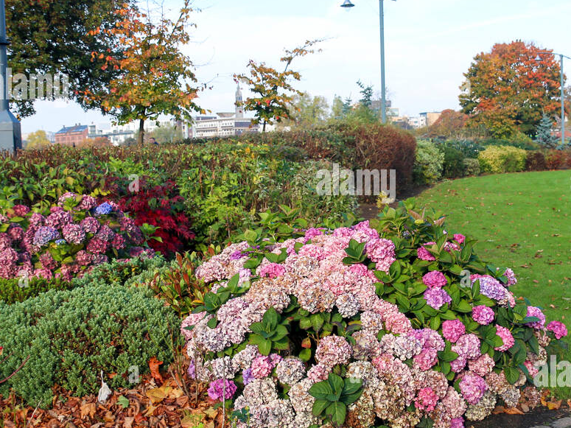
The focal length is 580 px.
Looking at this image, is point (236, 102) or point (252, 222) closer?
point (252, 222)

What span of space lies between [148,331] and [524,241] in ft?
25.3

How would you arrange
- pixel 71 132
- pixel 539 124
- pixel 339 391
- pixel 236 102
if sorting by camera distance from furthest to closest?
1. pixel 539 124
2. pixel 71 132
3. pixel 236 102
4. pixel 339 391

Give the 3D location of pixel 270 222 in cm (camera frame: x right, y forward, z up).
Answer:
(-12, 496, -7)

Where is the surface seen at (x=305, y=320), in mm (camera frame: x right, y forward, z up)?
(127, 3583, -652)

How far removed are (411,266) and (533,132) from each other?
156 ft

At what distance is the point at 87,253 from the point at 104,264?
230 millimetres

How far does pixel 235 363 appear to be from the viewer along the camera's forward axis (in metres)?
3.59

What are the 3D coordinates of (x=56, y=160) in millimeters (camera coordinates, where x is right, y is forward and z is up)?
(-2506, 6801, 586)

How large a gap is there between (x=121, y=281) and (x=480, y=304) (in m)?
3.31

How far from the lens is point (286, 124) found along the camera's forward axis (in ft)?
60.9

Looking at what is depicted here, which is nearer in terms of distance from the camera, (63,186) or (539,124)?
(63,186)

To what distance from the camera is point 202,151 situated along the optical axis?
8242mm

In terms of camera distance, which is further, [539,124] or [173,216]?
[539,124]

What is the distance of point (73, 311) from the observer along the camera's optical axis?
4.40 meters

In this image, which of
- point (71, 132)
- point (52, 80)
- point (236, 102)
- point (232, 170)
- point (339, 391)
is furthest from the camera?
point (71, 132)

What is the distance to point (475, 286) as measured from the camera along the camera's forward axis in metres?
3.85

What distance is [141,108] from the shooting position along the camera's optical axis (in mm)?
14185

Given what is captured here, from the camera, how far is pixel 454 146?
2110 cm

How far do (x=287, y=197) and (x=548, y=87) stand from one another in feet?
160

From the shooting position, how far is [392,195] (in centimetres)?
1350

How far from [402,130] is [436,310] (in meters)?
13.1

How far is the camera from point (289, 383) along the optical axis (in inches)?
137
